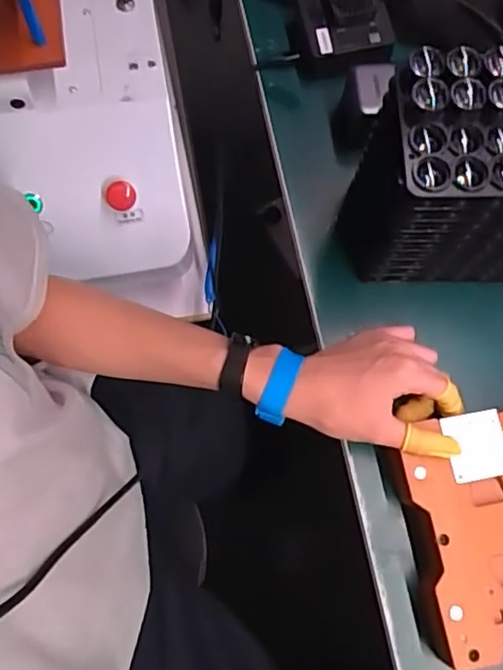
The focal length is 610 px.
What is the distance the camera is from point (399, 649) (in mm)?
454

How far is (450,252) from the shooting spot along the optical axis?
0.468 m

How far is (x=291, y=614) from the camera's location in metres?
0.884

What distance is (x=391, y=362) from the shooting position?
1.463ft

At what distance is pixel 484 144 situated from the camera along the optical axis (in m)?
0.386

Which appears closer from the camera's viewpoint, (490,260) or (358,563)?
(490,260)

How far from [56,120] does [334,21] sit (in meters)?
0.267

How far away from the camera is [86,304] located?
1.593ft

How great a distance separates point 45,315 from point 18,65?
0.719 ft

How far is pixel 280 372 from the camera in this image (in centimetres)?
46.3

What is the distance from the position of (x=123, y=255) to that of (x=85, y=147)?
11.5 cm

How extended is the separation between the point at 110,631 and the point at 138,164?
411 mm

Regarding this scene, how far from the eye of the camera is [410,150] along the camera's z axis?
0.383 m

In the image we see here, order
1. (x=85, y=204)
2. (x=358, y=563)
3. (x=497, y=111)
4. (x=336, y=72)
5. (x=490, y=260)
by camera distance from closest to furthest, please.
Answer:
(x=497, y=111), (x=490, y=260), (x=336, y=72), (x=85, y=204), (x=358, y=563)

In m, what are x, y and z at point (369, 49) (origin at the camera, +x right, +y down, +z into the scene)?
(0.103, -0.251, 0.540)

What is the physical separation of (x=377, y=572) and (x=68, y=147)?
46.2 centimetres

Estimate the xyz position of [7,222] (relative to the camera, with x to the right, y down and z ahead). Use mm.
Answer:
(-170, -78, 425)

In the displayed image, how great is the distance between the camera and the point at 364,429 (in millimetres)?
441

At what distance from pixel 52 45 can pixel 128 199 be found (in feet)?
0.477

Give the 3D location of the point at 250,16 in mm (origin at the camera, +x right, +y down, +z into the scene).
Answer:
(-1, -304, 587)

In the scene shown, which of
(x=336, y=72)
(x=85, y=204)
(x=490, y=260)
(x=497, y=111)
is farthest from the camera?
(x=85, y=204)
